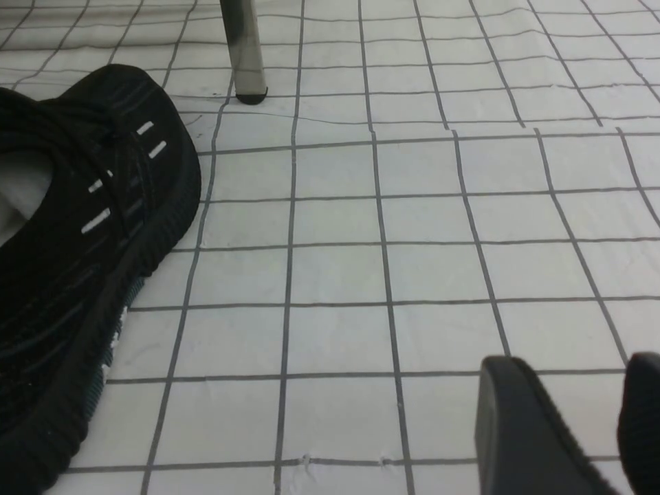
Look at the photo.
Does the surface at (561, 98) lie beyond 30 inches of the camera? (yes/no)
No.
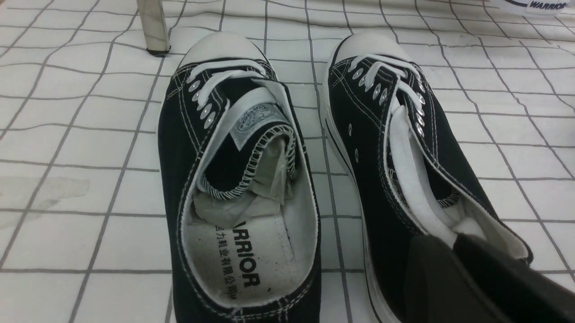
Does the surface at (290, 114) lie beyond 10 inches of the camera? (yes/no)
No.
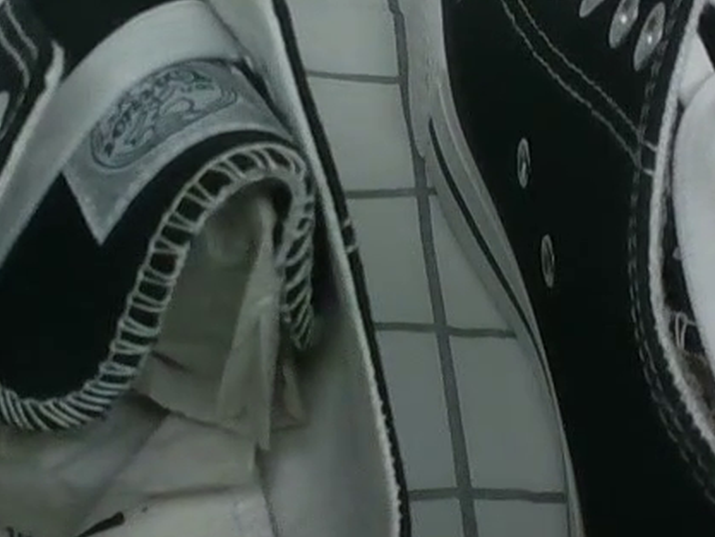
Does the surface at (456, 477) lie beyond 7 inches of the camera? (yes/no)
Yes.
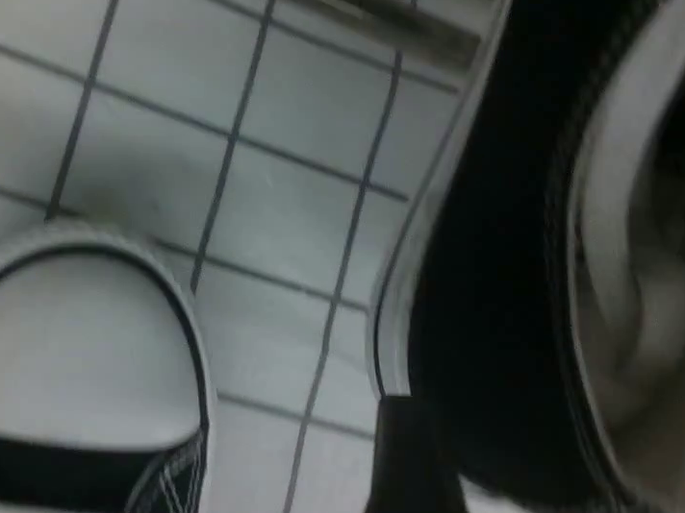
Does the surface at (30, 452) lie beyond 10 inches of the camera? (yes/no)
No.
